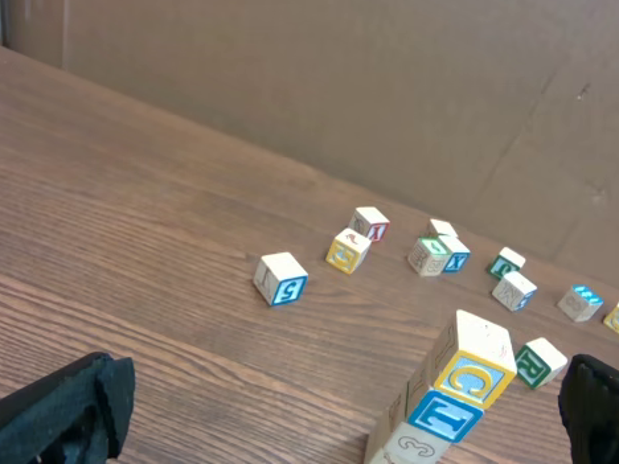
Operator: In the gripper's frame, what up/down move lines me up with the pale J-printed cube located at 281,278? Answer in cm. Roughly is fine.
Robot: For the arm to point straight at the pale J-printed cube located at 281,278, its up/down shift in the tool frame is 11 cm down.
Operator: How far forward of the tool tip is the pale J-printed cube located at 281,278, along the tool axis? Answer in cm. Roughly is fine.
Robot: 22 cm forward.
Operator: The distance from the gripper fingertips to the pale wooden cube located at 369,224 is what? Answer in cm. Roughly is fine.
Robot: The fingertips are 38 cm from the pale wooden cube located at 369,224.
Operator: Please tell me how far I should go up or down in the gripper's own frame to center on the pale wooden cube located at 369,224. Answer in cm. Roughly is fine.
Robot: The gripper's vertical error to the pale wooden cube located at 369,224, expressed in its own frame, is 13 cm down.
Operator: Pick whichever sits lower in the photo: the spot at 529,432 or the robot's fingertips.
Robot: In the photo, the spot at 529,432 appears lower than the robot's fingertips.
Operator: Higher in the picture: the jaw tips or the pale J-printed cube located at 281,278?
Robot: The pale J-printed cube located at 281,278 is higher in the picture.
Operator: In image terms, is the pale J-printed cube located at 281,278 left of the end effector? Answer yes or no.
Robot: Yes.
